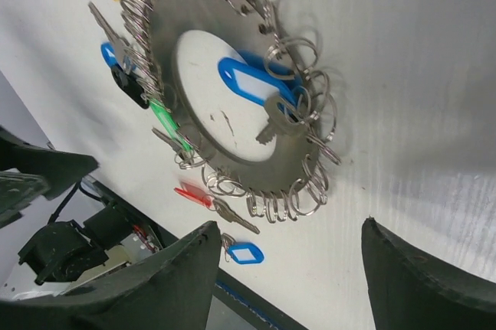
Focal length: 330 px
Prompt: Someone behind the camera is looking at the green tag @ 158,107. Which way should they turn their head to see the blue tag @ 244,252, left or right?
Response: right

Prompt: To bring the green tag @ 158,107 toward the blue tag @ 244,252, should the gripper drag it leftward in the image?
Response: no

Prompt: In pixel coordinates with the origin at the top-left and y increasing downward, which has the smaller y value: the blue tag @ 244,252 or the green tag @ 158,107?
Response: the green tag

